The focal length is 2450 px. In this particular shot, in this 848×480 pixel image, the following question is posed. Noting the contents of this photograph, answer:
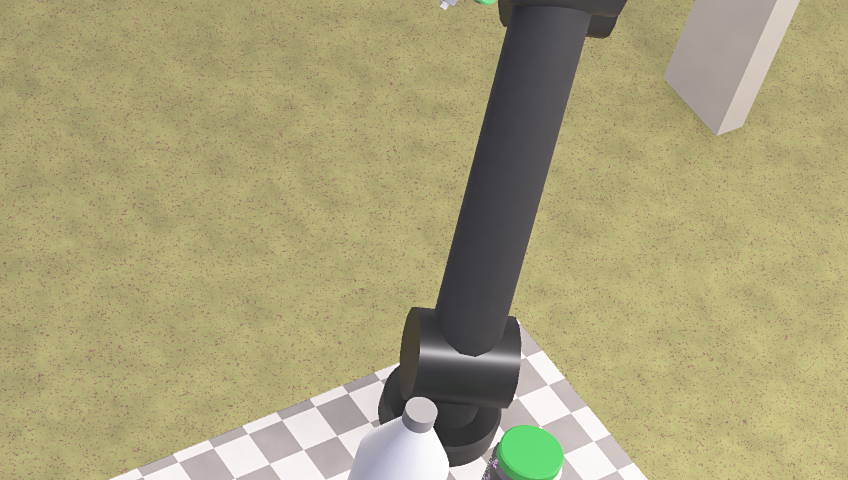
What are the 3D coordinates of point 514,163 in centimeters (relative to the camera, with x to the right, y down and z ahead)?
(8.8, -7.4, 238.1)

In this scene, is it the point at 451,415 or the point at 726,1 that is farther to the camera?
the point at 726,1

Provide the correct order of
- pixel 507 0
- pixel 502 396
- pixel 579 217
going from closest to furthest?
pixel 507 0
pixel 502 396
pixel 579 217

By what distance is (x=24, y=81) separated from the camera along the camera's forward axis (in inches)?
161.26

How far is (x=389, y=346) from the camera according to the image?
12.761 ft

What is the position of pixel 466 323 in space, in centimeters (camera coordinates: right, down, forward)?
(4.3, 8.5, 249.0)

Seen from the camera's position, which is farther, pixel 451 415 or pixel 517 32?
pixel 451 415

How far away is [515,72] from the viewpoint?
2.333 metres

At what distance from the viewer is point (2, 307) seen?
3.766 metres

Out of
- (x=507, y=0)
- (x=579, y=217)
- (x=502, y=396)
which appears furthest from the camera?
(x=579, y=217)

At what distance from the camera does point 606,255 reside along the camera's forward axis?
4.131 meters

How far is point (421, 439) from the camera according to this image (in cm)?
224.7

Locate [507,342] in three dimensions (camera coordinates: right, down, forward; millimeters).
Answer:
(86, 106, 2526)

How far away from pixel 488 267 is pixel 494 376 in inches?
5.25

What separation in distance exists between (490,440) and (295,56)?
1785mm

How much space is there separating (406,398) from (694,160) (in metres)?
1.885

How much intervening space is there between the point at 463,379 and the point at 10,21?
6.226ft

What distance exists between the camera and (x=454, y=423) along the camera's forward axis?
2585 mm

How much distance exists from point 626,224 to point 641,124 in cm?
25.4

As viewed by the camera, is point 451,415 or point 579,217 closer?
point 451,415

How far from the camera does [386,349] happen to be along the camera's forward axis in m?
3.884

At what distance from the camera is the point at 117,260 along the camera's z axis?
3881 millimetres

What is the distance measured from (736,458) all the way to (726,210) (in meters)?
0.546
